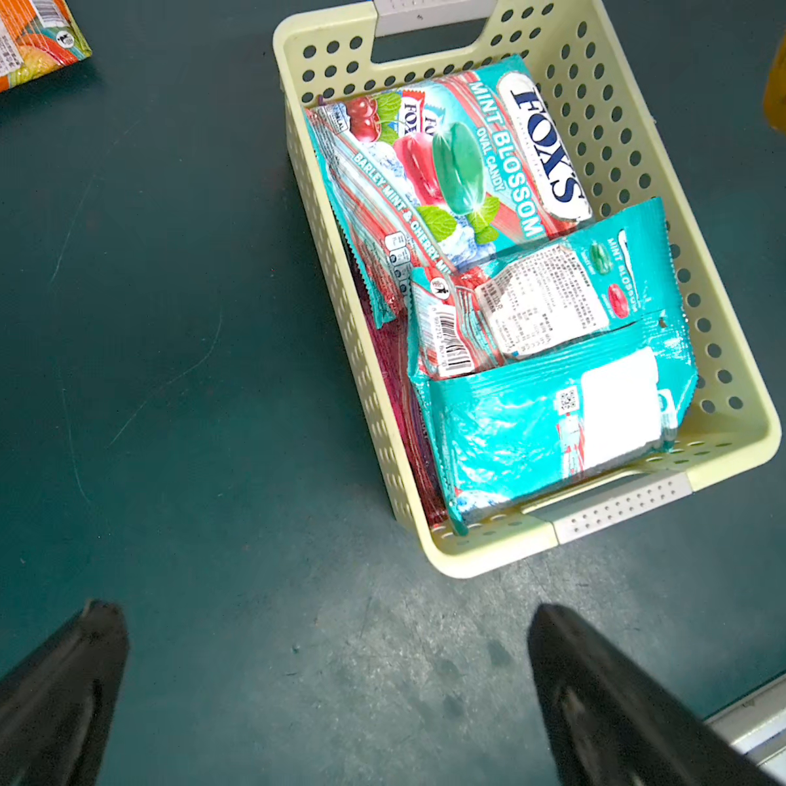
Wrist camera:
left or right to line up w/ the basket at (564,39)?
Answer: right
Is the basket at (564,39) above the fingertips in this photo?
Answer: yes
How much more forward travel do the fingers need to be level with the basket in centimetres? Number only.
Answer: 29.8
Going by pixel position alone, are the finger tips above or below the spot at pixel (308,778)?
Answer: above
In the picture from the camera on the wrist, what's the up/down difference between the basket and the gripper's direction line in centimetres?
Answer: 14.6 up
